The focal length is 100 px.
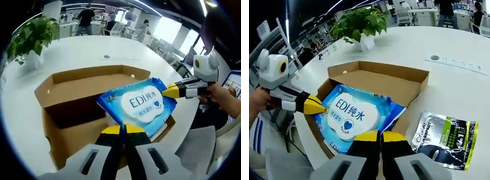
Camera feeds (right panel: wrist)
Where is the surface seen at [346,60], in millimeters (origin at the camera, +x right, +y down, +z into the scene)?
(-162, -199, 645)

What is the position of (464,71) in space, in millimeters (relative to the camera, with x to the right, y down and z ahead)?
(338, -67, 229)

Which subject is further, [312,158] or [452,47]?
[452,47]

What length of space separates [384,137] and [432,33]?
0.748m

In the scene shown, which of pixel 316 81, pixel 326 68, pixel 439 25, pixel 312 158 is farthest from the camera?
pixel 439 25

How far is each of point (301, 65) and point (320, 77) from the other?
162.6 cm

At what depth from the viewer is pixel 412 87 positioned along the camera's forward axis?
24.0 cm

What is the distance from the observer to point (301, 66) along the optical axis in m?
1.726

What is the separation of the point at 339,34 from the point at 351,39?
0.101m

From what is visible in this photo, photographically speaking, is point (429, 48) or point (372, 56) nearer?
point (429, 48)

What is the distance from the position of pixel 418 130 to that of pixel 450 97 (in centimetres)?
13.1

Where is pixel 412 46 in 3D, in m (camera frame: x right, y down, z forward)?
(0.228, -0.236, 0.462)

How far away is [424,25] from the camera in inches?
82.83

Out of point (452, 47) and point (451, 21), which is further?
point (451, 21)

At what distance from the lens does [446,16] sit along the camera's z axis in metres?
1.319

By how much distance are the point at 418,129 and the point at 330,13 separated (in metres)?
7.157

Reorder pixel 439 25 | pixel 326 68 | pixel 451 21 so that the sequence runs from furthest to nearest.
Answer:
pixel 439 25, pixel 451 21, pixel 326 68

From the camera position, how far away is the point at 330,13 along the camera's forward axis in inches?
180.78

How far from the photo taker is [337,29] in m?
0.528

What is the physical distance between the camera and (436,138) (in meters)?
0.159

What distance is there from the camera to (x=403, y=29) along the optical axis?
0.740 m

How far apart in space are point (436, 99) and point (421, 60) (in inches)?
7.96

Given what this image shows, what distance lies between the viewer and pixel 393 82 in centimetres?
27.3
